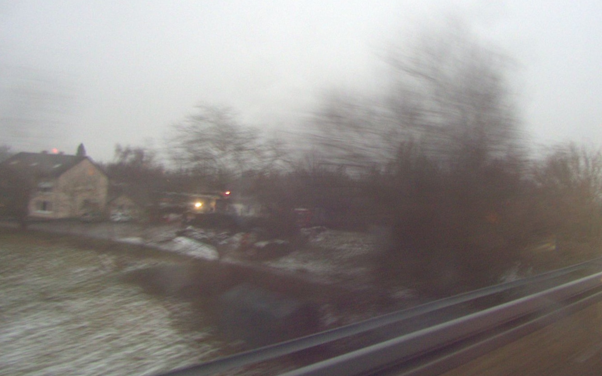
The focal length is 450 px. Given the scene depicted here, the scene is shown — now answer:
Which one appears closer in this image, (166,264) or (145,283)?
(145,283)

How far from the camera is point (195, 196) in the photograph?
3183cm

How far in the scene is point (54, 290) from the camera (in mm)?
29775

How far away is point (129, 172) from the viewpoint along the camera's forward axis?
33639 mm

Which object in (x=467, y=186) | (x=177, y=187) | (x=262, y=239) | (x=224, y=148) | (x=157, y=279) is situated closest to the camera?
(x=467, y=186)

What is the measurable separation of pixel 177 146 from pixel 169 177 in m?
5.25

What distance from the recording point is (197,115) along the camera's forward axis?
114 feet

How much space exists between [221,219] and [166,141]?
782cm

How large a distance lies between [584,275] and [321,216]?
37.7ft

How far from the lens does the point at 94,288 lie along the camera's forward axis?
30.5 metres

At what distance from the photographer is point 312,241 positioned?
9644 mm

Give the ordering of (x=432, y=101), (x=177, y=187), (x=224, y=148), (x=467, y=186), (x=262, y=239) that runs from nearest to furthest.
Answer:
(x=467, y=186)
(x=432, y=101)
(x=262, y=239)
(x=177, y=187)
(x=224, y=148)

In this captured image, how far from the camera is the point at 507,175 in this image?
31.0ft

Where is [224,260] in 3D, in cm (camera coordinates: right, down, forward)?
(-215, 198, 1271)

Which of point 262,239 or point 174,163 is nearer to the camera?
point 262,239

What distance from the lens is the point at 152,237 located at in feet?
127

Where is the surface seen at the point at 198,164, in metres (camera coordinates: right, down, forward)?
(-7.31, -1.64, 32.45)

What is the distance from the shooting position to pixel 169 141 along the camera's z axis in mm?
37706

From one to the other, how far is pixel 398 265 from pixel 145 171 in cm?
2976

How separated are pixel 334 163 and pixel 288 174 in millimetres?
1526

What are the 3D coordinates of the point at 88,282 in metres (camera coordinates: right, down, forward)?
(-15.27, 6.53, 32.96)

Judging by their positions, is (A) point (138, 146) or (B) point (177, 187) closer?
(B) point (177, 187)

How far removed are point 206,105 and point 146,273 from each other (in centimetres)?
1398
